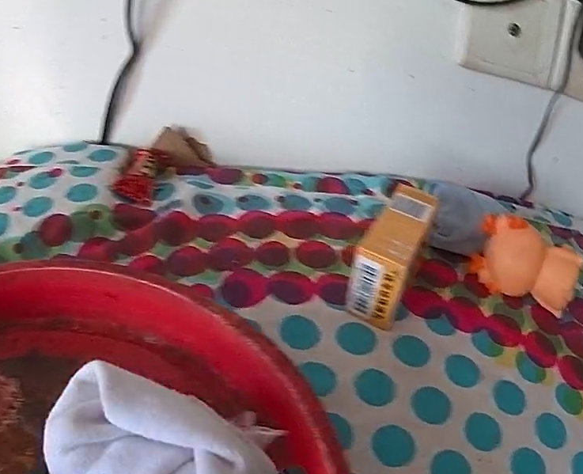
1. Which one is farther, camera-wise: pixel x=75, y=419 or pixel x=200, y=52?
a. pixel x=200, y=52
b. pixel x=75, y=419
a
2. Quick one: depth of pixel x=32, y=466?
a. 0.200 m
b. 0.610 m
c. 0.421 m
d. 0.290 m
a
3. If I'm looking through this camera, how far away is pixel x=470, y=68?
a. 0.374 m
b. 0.237 m
a
4. I'd like the distance from the camera to pixel x=269, y=165.
a. 0.286 m
b. 1.088 m
c. 0.697 m
d. 0.447 m
d
5. Estimate the true distance between pixel x=122, y=181 and pixel x=470, y=68.
a. 0.186 m
b. 0.113 m
c. 0.304 m
c
6. At what distance from the camera does pixel x=392, y=23 appear?
a. 0.214 m
b. 0.360 m
b
7. What's the distance to pixel x=122, y=181 from the camera position?
a. 0.210 m
b. 0.376 m
b
